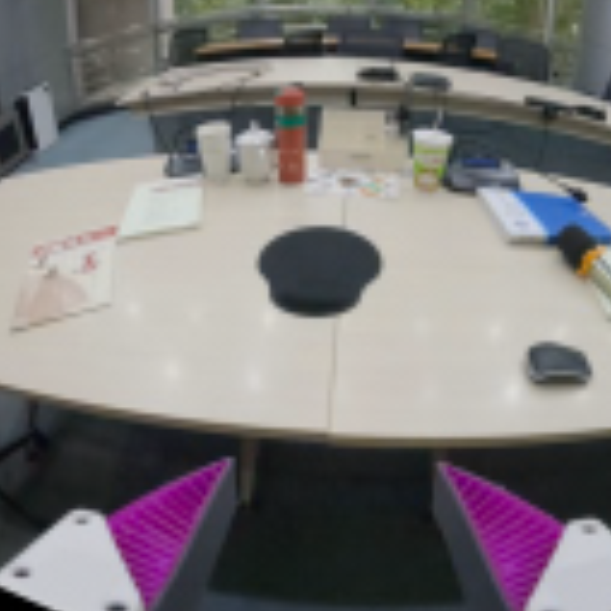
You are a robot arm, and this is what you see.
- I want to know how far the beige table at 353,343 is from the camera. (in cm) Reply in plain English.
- The distance from the camera to the beige table at 353,343 is 57.9 centimetres.
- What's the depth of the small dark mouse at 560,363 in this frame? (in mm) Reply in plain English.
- From the viewpoint of this photo, the small dark mouse at 560,363 is 498 millimetres away.
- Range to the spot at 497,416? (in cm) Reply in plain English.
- The spot at 497,416 appears at a camera distance of 47.6 centimetres.
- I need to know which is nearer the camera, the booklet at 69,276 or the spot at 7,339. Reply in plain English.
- Of the spot at 7,339 and the booklet at 69,276, the one nearer the lens is the spot at 7,339.
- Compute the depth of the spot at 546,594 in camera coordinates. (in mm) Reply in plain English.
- From where the picture was taken, the spot at 546,594 is about 65 millimetres away.
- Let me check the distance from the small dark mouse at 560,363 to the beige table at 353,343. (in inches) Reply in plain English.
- Straight-line distance, the small dark mouse at 560,363 to the beige table at 353,343: 11.6 inches.
